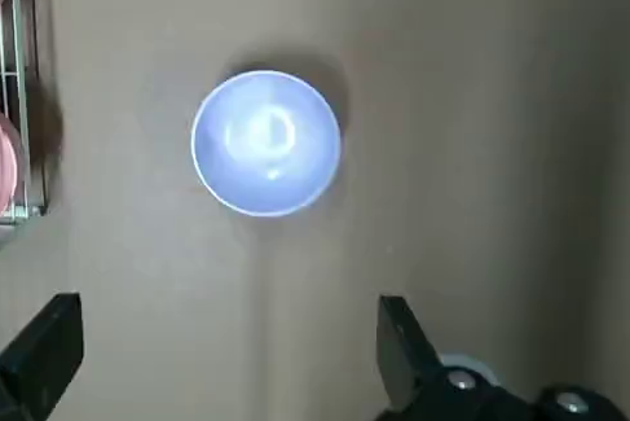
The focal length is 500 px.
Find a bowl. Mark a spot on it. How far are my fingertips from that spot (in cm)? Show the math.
Where the fingertips would meet: pixel (233, 303), depth ≈ 15.6 cm
Bowl: pixel (265, 141), depth ≈ 51.0 cm
Forward = object depth - fingertip depth = 51.0 - 15.6 = 35.4 cm
Right of the fingertips ≈ 1.4 cm
Down from the fingertips ≈ -4.9 cm
Total distance = √(forward² + right² + down²) = √(35.4² + 1.4² + (-4.9)²) = 35.8 cm
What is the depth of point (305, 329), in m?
0.555
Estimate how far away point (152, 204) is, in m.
0.537
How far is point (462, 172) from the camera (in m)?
0.514
